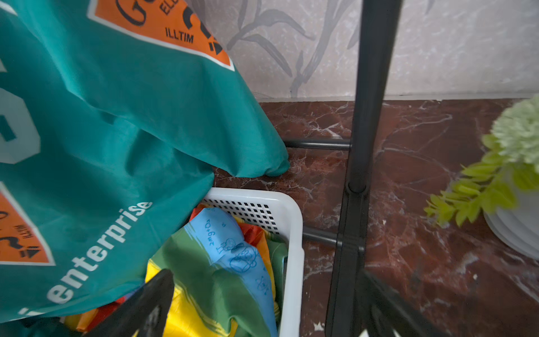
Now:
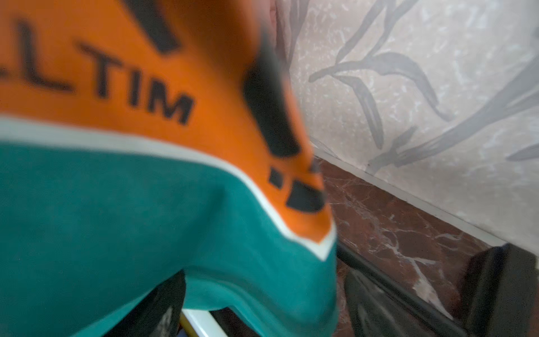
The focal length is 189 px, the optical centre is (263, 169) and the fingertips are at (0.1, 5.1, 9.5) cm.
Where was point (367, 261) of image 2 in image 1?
[304, 141]
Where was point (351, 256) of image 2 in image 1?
[294, 143]
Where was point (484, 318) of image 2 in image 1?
[355, 131]
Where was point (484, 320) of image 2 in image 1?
[356, 130]
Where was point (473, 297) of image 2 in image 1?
[353, 127]
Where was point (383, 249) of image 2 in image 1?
[312, 132]
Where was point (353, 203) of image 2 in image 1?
[289, 118]
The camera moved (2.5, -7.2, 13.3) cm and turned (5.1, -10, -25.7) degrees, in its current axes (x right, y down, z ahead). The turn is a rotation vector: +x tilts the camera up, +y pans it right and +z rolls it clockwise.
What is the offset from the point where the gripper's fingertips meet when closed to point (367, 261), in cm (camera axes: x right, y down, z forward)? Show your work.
Match in image 1: (304, 141)
Lens distortion: small, but non-square pixels can throw off triangulation
Depth by eye ≈ 22.8 cm
Right of the camera ≈ 12.6 cm
Down from the camera ≈ 10.4 cm
Offset = (right, down, depth) - fingertips = (12.6, 10.4, 22.8) - (0.1, 5.1, 9.5) = (12.5, 5.3, 13.3) cm
Between the fingers? no
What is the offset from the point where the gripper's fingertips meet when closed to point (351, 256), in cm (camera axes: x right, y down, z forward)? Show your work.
Match in image 1: (294, 143)
Lens distortion: small, but non-square pixels can throw off triangulation
Depth by eye ≈ 23.6 cm
Right of the camera ≈ 11.0 cm
Down from the camera ≈ 10.2 cm
Offset = (right, down, depth) - fingertips = (11.0, 10.2, 23.6) - (0.1, 5.1, 9.5) = (10.9, 5.1, 14.1) cm
Between the fingers? no
